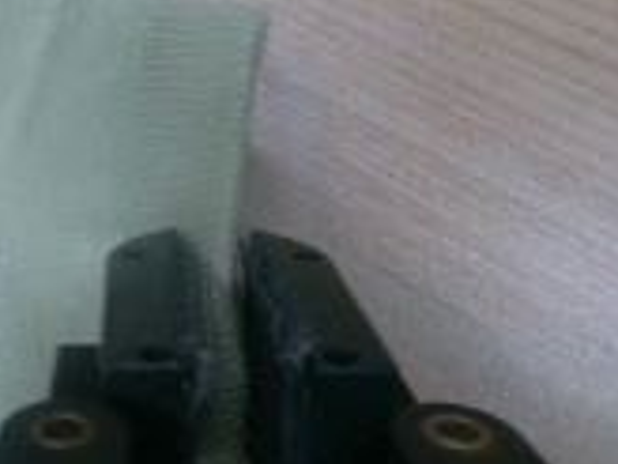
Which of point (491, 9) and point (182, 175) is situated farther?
point (491, 9)

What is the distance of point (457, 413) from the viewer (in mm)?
77

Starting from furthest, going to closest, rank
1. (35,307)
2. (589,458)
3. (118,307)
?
1. (589,458)
2. (35,307)
3. (118,307)

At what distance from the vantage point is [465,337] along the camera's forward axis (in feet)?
0.428

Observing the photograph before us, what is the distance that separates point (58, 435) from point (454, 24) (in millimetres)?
101

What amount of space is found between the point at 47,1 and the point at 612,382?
0.105 meters

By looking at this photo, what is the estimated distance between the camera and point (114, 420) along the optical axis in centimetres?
7.0

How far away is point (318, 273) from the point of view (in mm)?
94

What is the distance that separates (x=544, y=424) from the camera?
5.04 inches

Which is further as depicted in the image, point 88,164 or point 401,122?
point 401,122

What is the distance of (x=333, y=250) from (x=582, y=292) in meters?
0.037

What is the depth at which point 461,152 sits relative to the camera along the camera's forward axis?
5.44 inches

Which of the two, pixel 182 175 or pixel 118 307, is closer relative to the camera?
pixel 118 307

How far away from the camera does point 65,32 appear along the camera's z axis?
121 mm

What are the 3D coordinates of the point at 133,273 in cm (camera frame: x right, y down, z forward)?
(-2.0, 0.5, 9.0)

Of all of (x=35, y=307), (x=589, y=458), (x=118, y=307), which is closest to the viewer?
(x=118, y=307)

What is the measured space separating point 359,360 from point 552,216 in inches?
2.67

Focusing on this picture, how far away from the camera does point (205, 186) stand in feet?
0.337

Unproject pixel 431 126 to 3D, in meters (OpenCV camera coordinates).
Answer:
(0.019, -0.017, 0.139)

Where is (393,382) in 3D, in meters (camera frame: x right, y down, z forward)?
(0.007, 0.014, 0.077)

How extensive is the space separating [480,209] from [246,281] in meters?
0.052

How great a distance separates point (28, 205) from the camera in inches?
4.38
